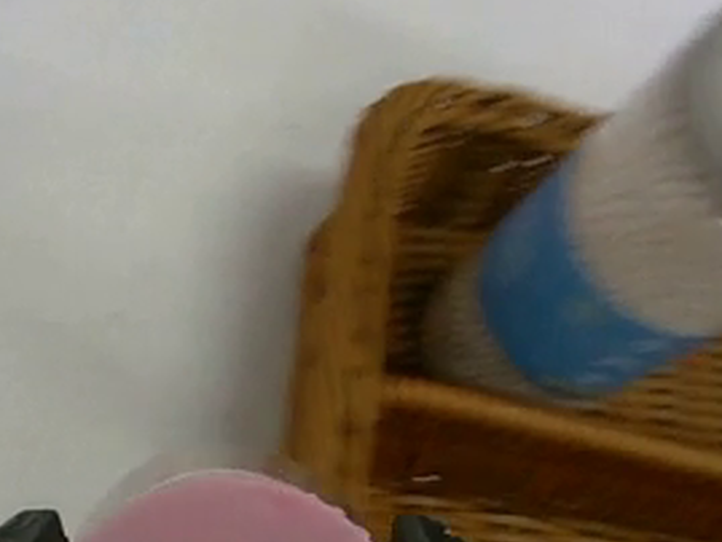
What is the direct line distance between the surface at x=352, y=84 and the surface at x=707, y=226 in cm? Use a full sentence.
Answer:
A straight line from the surface at x=352, y=84 to the surface at x=707, y=226 would be 18.8 centimeters long.
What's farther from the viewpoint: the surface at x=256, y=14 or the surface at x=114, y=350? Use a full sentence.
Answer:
Comparing the surface at x=114, y=350 and the surface at x=256, y=14, the more distant object is the surface at x=256, y=14.
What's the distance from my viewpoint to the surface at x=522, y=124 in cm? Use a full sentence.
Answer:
From where the picture was taken, the surface at x=522, y=124 is about 32.6 centimeters away.
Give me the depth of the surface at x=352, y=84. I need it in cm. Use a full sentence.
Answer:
In this image, the depth of the surface at x=352, y=84 is roughly 39.3 centimeters.
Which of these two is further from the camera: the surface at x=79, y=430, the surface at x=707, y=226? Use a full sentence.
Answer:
Looking at the surface at x=79, y=430 and the surface at x=707, y=226, the one further back is the surface at x=79, y=430.
